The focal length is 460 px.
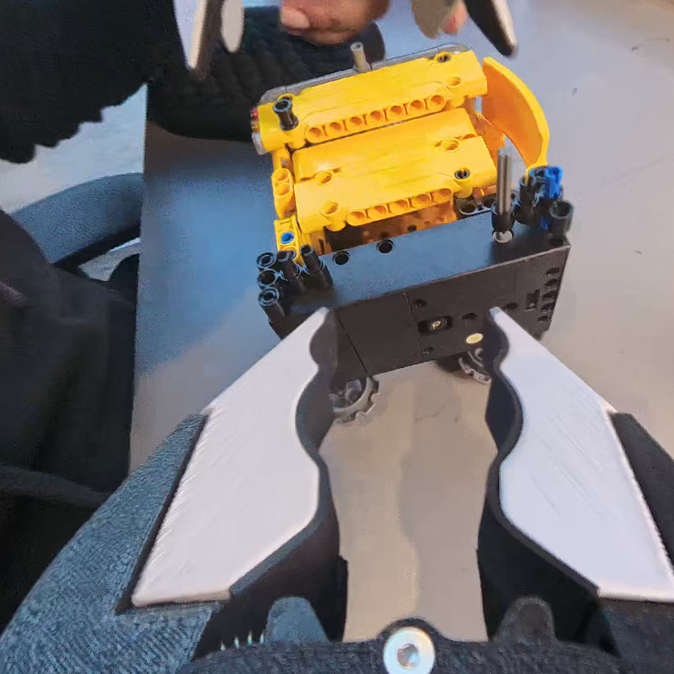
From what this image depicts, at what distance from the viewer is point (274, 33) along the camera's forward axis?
36.2 cm

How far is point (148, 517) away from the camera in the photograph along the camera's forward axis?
0.076m

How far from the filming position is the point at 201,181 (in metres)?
0.369

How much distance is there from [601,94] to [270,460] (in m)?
0.318

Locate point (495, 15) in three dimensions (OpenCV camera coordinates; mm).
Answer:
(68, -134, 191)

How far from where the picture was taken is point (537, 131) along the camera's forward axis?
0.163 m

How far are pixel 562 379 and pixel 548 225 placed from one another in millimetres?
64

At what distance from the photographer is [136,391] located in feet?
1.000

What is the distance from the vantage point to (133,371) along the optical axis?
31.5 centimetres

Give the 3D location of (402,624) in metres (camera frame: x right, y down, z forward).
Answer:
(0.029, 0.125, 0.190)

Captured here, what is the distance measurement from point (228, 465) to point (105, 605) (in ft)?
0.085

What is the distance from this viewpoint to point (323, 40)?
0.912 ft

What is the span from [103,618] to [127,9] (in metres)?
0.373

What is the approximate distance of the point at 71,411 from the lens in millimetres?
289

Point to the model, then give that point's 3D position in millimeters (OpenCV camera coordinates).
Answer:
(388, 160), at (20, -61, 162)
